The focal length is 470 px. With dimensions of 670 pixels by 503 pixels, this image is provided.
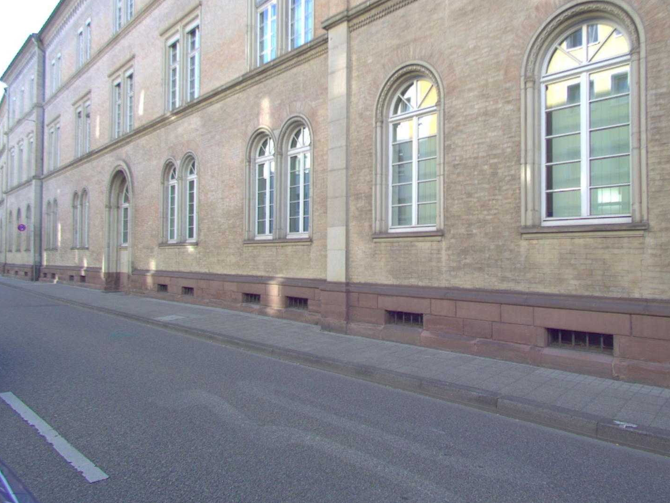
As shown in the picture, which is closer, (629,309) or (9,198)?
(629,309)

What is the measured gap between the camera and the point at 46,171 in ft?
93.1

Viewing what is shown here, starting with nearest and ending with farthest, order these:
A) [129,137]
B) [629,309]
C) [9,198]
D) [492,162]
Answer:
[629,309], [492,162], [129,137], [9,198]

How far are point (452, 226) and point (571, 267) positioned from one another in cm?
189

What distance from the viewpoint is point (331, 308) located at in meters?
8.93

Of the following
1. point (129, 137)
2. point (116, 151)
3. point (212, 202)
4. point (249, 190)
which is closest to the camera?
point (249, 190)

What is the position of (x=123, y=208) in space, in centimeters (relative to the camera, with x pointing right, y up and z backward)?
(-869, 175, -2016)

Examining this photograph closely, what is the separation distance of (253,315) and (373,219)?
4.61m

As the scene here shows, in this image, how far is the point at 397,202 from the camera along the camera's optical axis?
859cm

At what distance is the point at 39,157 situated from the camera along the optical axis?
1142 inches

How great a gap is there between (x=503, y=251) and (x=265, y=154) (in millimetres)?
7241

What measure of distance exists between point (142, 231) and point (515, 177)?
1444 centimetres

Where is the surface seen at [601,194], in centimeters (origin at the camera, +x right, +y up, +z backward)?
(365, 76, -614)

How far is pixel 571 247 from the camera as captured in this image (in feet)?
19.0

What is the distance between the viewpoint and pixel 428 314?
740cm

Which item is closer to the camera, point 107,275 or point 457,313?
point 457,313

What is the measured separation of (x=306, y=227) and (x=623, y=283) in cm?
699

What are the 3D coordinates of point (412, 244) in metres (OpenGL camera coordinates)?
(1.30, 0.11, -7.71)

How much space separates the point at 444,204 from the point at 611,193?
235cm

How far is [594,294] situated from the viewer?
18.2 feet

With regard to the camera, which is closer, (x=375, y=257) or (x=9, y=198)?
(x=375, y=257)

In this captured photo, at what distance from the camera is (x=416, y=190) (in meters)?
7.94

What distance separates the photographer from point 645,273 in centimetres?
516
